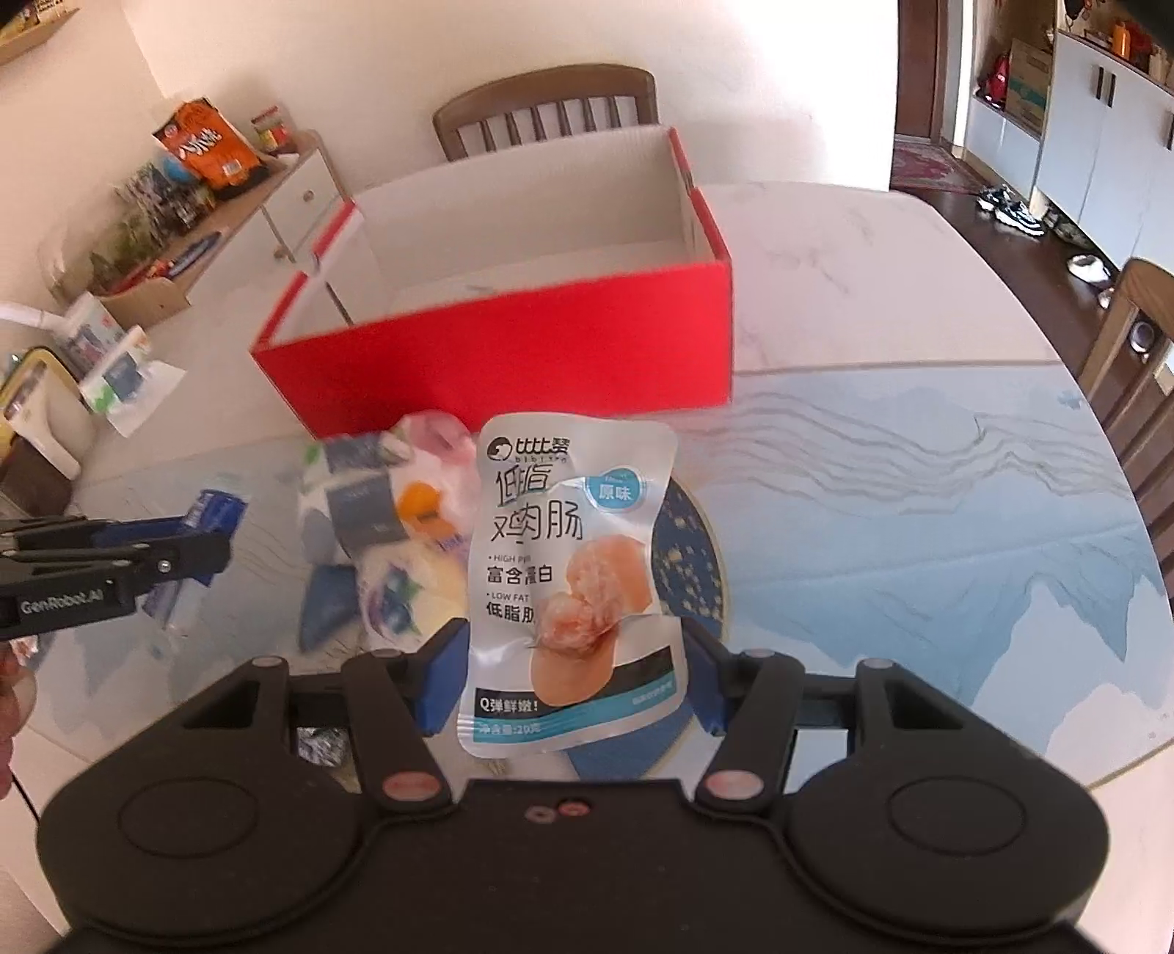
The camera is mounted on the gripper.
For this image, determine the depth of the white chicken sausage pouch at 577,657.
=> It's roughly 5.6 inches from the lens.
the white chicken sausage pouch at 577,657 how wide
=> Just about 2.1 inches.
